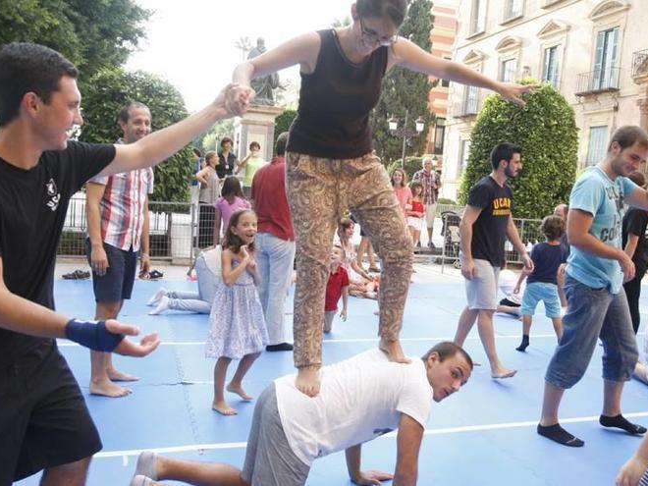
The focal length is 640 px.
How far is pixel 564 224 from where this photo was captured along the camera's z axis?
24.0ft

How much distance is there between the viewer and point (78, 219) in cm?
1184

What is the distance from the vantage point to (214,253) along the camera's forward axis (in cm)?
729

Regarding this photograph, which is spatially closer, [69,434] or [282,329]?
[69,434]

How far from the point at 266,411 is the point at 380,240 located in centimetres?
101

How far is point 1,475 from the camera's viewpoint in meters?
2.10

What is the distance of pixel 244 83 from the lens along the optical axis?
108 inches

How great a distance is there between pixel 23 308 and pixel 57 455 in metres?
0.65

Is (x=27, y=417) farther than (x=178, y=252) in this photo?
No

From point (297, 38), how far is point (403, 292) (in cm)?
135

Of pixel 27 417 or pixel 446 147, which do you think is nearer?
pixel 27 417

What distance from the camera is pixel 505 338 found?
7.66 meters

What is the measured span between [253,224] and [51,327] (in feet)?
10.5

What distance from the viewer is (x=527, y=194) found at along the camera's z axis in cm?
1609

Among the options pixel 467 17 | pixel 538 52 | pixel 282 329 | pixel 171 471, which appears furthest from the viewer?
pixel 467 17

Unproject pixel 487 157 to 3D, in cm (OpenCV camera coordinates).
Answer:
(422, -221, 1644)

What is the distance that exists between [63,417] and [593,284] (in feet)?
10.7

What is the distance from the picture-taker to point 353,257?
10.1 meters

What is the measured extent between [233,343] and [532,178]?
13.1 m

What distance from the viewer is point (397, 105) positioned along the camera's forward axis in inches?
1473

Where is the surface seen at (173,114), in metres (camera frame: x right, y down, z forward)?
(-2.89, -2.47, 12.45)

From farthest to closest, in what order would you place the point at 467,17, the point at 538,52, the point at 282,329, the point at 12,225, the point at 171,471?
the point at 467,17 > the point at 538,52 > the point at 282,329 > the point at 171,471 > the point at 12,225

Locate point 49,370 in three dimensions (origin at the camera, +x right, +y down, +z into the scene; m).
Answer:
(-0.95, 0.44, 2.27)
